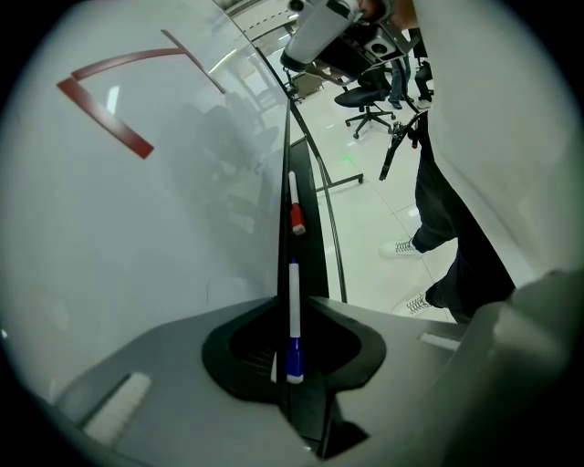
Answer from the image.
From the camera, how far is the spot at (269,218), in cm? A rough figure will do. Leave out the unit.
15
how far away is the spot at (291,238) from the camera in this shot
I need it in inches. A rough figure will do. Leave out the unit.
6
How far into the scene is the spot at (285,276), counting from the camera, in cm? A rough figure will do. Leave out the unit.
14
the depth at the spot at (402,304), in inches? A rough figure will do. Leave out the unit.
26
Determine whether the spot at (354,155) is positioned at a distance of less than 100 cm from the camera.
No
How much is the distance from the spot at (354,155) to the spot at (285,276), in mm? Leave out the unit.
1777
